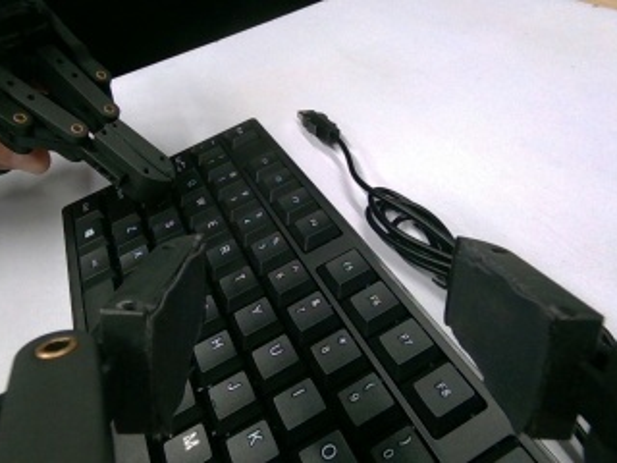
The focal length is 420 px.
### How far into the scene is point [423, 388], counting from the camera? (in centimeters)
13.1 centimeters

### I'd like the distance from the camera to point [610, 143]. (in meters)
0.227 meters

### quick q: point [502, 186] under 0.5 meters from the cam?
yes

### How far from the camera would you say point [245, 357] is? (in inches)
6.0 inches

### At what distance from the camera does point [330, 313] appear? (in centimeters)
15.5 centimeters

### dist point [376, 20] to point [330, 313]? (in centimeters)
30.9 centimeters

